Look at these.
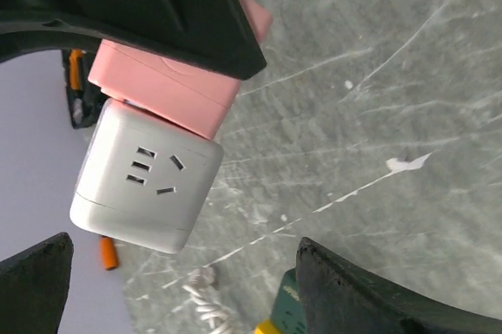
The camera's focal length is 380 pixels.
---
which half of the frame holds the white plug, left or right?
left
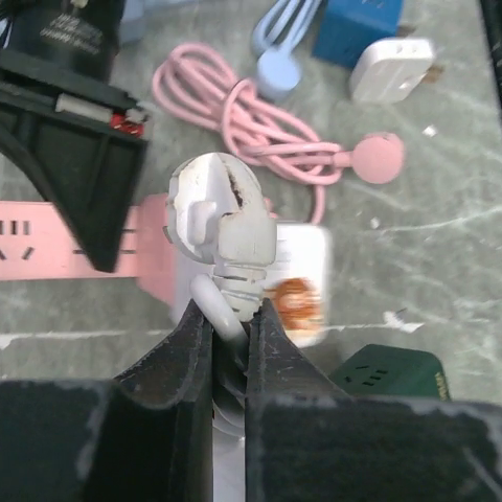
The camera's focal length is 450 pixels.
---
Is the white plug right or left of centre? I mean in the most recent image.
right
